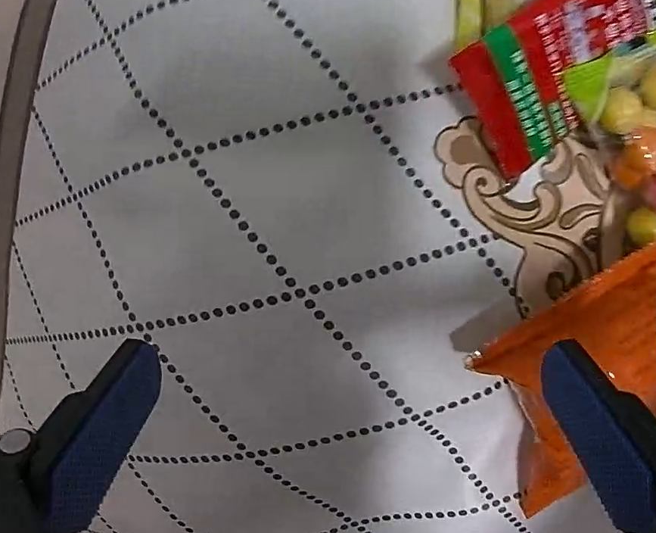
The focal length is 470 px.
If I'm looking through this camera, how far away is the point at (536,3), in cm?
12.3 cm
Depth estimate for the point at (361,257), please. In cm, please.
15.5 cm
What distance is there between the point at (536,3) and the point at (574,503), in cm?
20.3 cm
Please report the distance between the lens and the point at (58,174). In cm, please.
16.9 cm
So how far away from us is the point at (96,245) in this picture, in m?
0.169 m
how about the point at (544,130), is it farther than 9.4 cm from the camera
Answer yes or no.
yes
